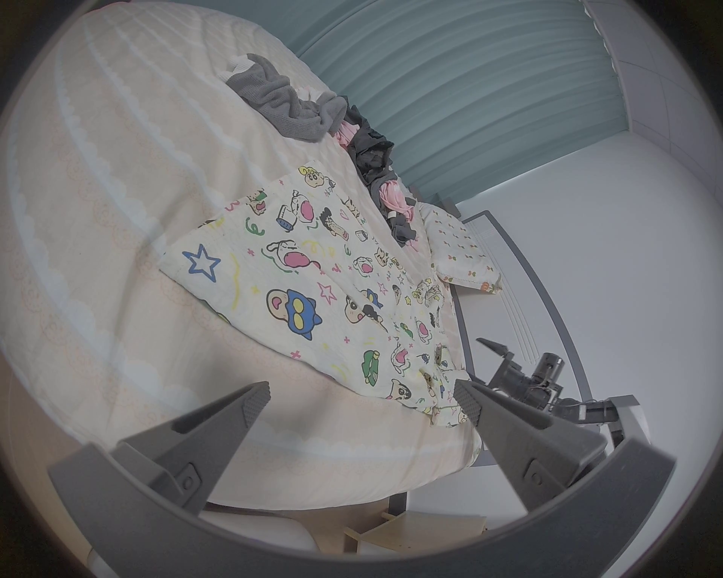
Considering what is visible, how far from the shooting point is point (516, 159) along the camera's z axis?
1.143 m

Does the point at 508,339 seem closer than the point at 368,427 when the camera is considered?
No

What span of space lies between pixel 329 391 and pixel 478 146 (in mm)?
1805

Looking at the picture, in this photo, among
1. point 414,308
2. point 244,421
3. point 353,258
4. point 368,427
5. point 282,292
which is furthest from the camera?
point 414,308

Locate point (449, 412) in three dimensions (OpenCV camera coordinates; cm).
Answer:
(17.3, 23.9, 31.9)

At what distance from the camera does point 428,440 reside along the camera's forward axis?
287 millimetres

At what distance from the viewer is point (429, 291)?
0.534m

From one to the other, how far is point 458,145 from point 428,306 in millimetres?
1437

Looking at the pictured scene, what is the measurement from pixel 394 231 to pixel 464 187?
4.630 feet

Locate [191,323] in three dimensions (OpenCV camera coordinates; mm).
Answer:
(-114, 23, 105)

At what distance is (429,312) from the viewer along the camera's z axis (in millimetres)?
483

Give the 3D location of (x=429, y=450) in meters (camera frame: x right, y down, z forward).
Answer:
(0.123, 0.291, 0.277)

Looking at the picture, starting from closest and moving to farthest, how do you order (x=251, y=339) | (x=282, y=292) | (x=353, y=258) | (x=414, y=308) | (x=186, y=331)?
(x=186, y=331) → (x=251, y=339) → (x=282, y=292) → (x=353, y=258) → (x=414, y=308)

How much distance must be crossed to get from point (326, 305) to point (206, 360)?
0.123 metres

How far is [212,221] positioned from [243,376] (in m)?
0.126

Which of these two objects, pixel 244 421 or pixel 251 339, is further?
pixel 251 339

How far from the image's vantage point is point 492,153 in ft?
3.813

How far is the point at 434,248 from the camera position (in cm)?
88.3

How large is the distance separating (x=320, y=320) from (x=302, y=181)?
0.693 feet

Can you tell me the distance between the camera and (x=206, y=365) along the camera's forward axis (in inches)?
4.10

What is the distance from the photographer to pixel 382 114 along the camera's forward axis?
1.079 meters

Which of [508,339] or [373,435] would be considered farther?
[508,339]

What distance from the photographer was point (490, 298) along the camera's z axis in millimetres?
858
